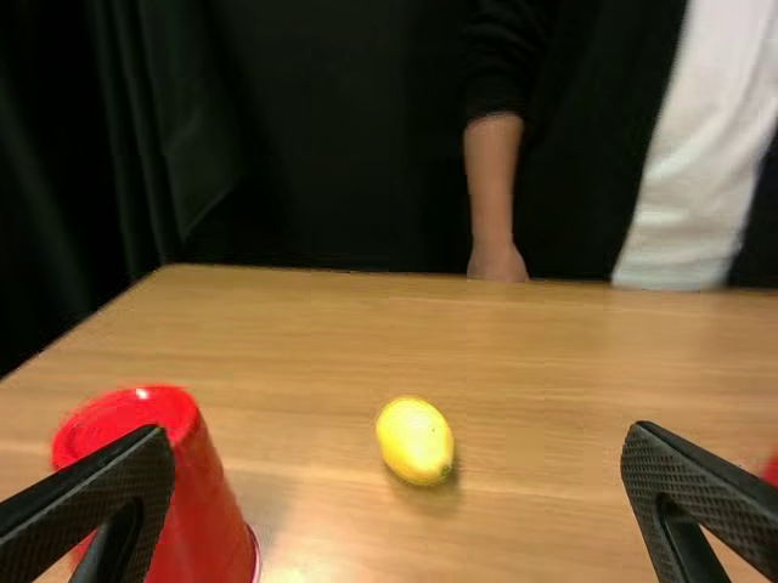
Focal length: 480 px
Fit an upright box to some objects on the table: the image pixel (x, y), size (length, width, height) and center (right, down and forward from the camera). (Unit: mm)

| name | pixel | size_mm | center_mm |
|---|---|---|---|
| yellow lemon | [415, 439] | [55, 40, 46] | [17, 111, 326] |

